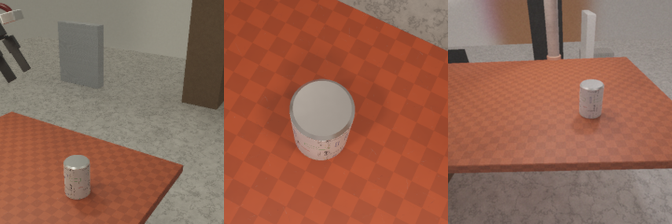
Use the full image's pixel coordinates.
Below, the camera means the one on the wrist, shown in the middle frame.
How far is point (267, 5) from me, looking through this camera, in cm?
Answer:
57.2
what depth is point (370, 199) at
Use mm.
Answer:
478
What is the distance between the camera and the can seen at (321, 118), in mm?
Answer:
397
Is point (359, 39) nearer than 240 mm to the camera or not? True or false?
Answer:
False.
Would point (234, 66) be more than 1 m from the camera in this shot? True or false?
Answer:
False.
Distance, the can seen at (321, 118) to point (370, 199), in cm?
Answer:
15.1
